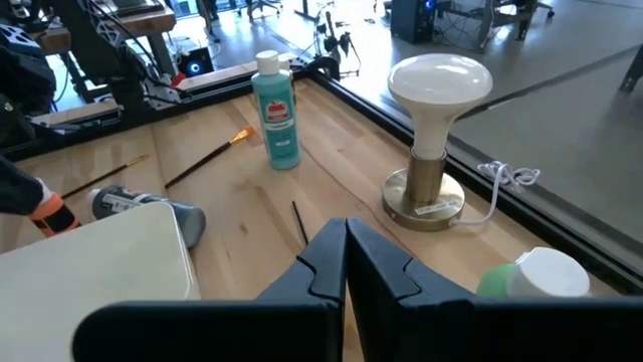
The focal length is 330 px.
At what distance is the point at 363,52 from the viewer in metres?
3.205

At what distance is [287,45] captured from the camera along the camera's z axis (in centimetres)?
348.4

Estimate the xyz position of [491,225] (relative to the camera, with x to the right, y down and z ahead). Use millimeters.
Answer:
(196, 54, 371)

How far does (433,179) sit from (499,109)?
7.142ft

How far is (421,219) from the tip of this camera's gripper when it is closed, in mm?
277

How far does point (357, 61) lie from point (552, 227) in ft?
9.026

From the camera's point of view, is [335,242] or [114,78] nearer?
[335,242]

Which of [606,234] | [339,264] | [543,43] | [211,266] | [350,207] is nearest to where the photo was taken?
[339,264]

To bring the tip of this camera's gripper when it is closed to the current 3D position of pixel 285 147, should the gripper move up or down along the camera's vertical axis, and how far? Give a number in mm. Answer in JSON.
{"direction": "up", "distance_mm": 62}

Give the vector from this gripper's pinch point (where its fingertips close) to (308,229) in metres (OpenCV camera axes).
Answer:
(-0.024, 0.043, 0.281)

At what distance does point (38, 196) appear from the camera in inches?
10.62

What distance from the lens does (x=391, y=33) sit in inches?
141.20

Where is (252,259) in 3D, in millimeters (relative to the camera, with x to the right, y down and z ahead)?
(-74, 90, 362)

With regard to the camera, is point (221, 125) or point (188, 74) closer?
point (221, 125)

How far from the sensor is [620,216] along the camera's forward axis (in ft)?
4.624

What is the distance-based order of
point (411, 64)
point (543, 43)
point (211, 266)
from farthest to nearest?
point (543, 43) > point (211, 266) > point (411, 64)

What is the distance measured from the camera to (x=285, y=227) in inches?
15.59

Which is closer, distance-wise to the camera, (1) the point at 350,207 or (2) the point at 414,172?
(2) the point at 414,172

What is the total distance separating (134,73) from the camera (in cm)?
58.3

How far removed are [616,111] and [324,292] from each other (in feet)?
9.071

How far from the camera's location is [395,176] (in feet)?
1.402

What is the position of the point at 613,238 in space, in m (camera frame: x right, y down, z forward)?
(1.194, 0.248, 1.319)

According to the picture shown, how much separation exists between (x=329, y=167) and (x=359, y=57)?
2773 millimetres

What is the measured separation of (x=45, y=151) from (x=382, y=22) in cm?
401.3

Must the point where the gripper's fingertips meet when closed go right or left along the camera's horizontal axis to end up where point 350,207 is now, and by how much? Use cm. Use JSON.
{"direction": "right", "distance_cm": 2.7}

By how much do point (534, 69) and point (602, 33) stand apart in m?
1.183

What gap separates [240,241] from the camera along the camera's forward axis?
384mm
